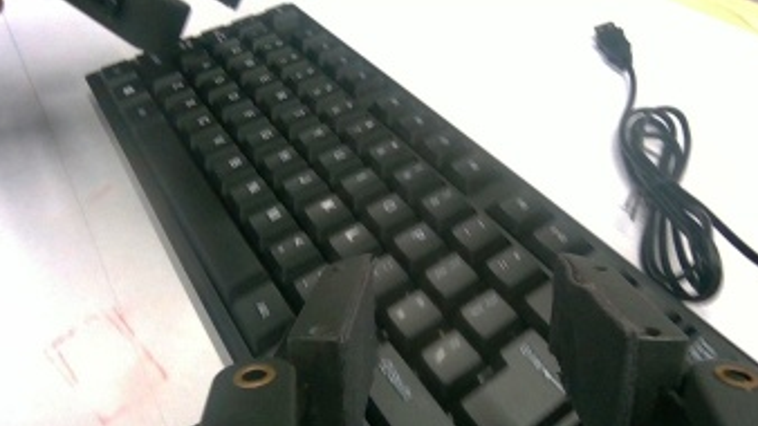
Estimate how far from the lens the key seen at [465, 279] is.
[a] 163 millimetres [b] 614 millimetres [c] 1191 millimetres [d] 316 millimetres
a

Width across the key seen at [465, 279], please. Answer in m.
0.015 metres

